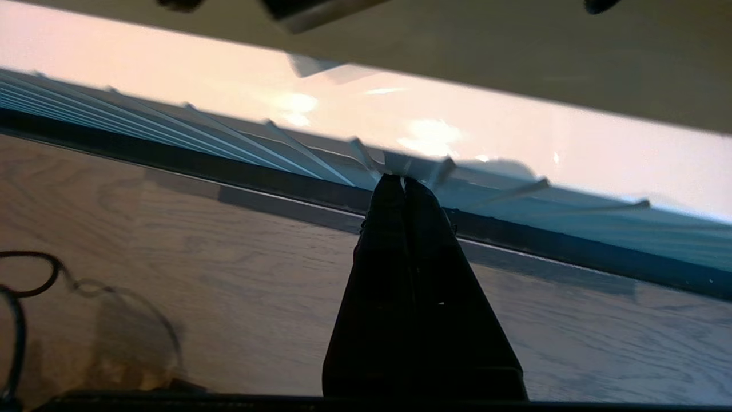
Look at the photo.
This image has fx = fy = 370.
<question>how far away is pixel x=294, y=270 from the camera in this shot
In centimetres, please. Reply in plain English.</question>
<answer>The camera sees pixel x=294, y=270 at a depth of 51.7 cm.</answer>
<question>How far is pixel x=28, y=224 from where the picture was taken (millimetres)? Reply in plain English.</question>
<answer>The z-distance from the camera to pixel x=28, y=224 is 560 mm.</answer>
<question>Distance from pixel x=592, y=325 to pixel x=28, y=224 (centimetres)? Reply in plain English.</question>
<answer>The estimated distance from pixel x=592, y=325 to pixel x=28, y=224 is 82.6 cm.</answer>
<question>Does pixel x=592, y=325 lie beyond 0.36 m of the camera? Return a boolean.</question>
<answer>True</answer>
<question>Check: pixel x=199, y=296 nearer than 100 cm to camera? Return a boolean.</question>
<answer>True</answer>
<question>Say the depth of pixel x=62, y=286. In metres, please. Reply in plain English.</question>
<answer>Pixel x=62, y=286 lies at roughly 0.553 m from the camera.</answer>
